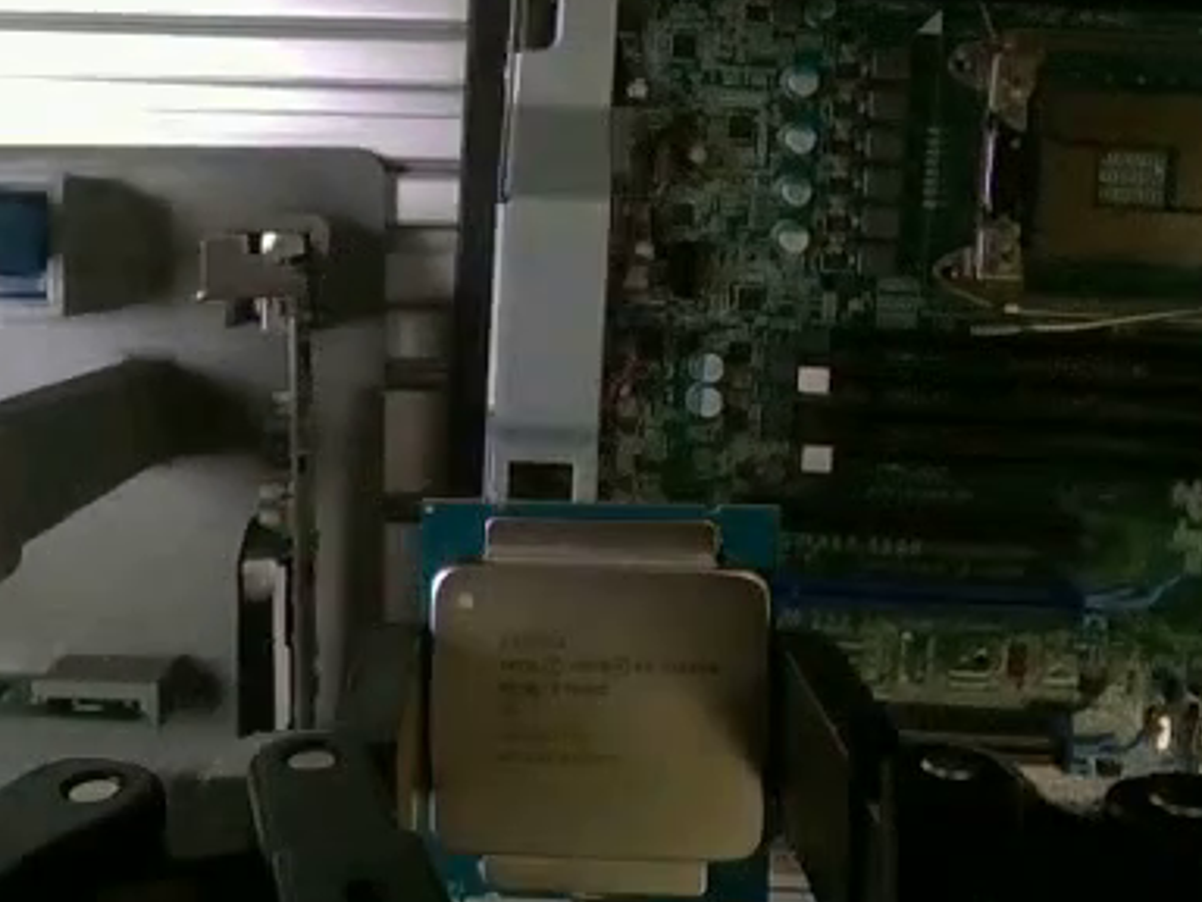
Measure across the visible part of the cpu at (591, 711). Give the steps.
Physical size ≈ 4.3 cm
Edges: (586, 894), (597, 509)
Size in the image = √((597 - 586)² + (894 - 509)²) = 385 px
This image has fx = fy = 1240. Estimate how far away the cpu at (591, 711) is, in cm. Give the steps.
Distance from the camera = focal length · physical size / size in the image = 1240 · 4.3 / 385 = 13.8 cm
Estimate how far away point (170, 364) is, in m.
0.355
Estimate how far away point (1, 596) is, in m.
0.361
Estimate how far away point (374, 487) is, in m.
0.359
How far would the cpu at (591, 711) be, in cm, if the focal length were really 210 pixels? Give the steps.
Distance from the camera = focal length · physical size / size in the image = 210 · 4.3 / 385 = 2.3 cm
